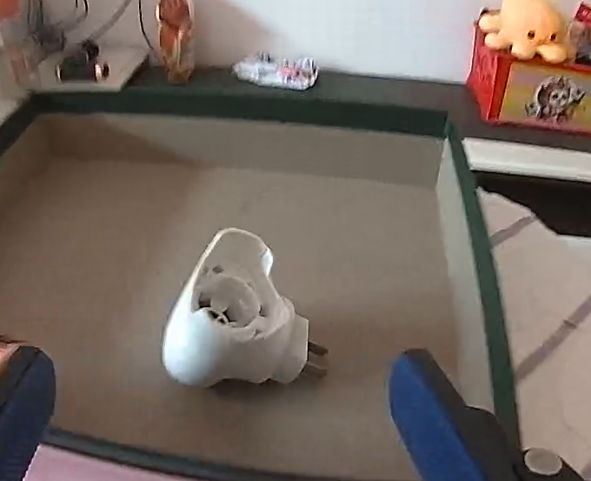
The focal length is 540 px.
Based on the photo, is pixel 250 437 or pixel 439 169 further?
pixel 439 169

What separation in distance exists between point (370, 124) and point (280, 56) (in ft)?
3.32

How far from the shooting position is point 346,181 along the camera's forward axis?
0.35 metres

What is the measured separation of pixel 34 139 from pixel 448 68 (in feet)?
3.69

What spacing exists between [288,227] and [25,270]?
153mm

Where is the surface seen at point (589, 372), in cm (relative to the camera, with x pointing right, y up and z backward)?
(15.0, -6.7, -23.6)

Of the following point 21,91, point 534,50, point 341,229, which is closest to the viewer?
point 341,229

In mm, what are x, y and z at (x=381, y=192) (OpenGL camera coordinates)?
(56, 30, -341)

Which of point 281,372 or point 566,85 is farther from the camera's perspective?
point 566,85

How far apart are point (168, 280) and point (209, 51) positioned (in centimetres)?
111.3

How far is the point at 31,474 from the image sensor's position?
175mm

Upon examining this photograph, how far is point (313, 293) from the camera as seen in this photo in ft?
0.90

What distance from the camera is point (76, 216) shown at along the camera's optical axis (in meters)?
0.31

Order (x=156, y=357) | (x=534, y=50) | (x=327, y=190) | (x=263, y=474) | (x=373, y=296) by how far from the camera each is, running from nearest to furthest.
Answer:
(x=263, y=474) < (x=156, y=357) < (x=373, y=296) < (x=327, y=190) < (x=534, y=50)

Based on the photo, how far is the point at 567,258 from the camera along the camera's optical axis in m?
0.30

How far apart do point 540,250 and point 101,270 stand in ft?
0.84

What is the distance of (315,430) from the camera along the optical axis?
0.696 feet

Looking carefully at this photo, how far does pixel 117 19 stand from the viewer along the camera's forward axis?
47.39 inches

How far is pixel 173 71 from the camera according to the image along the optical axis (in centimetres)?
118.7

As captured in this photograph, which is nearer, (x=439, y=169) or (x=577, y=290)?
(x=577, y=290)

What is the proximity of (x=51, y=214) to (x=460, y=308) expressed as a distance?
24.5cm

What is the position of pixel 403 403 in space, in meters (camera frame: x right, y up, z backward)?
(0.022, -0.032, -0.100)

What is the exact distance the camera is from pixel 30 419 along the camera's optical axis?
0.290ft
